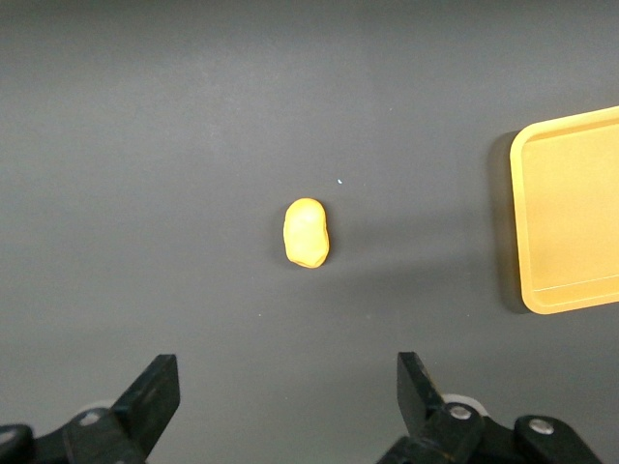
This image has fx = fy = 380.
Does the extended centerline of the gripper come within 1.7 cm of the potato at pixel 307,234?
No
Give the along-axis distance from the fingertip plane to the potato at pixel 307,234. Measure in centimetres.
32.3 cm
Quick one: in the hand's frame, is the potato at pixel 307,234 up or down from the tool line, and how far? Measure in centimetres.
Up 3.6 cm
